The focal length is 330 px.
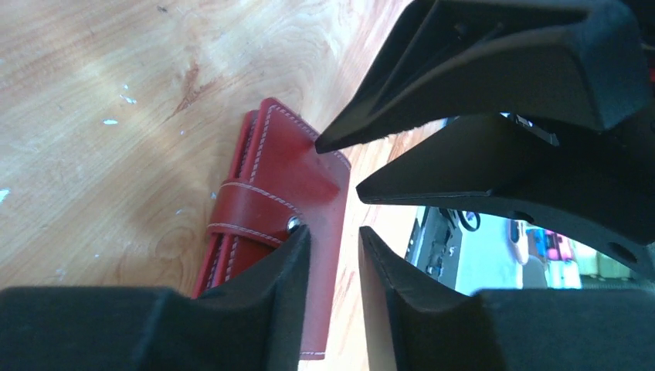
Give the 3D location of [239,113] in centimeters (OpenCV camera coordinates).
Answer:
(-4.4, -3.5, 15.4)

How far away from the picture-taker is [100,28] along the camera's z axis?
11.0 centimetres

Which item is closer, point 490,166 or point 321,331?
point 490,166

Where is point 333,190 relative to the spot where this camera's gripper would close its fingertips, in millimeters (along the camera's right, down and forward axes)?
(1, -18, 21)

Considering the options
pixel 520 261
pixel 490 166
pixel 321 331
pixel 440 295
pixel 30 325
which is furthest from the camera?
pixel 520 261

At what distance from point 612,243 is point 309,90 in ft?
0.521

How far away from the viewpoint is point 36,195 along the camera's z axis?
0.304 ft

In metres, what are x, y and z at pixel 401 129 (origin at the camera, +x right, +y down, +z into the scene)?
(0.024, -0.021, 0.121)

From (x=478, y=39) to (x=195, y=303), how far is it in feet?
0.369

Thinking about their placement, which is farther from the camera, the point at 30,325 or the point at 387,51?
the point at 387,51

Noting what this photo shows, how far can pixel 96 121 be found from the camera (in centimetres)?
10.6

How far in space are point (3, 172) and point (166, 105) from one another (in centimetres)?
5.3

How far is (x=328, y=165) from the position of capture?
0.555 feet

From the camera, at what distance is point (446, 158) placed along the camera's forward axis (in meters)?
0.149

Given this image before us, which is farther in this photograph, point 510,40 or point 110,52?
point 110,52

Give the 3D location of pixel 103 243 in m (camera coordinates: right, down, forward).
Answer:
(-0.073, 0.017, 0.105)

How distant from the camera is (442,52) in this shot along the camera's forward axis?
0.403 ft

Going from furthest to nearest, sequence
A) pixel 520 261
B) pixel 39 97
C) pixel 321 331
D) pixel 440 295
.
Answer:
pixel 520 261
pixel 321 331
pixel 39 97
pixel 440 295

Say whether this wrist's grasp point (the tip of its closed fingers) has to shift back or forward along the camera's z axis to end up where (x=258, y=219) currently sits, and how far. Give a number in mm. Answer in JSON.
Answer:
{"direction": "back", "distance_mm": 23}

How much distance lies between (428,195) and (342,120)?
0.050m

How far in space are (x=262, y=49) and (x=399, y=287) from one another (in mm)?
142

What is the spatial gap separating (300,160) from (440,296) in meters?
0.096

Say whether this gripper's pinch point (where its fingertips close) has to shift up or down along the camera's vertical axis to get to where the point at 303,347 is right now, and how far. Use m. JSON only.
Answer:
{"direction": "down", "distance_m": 0.049}

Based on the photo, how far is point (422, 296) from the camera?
0.072 m

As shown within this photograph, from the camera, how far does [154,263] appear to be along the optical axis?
116mm

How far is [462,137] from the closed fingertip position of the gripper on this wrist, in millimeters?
72

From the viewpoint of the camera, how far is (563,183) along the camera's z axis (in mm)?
109
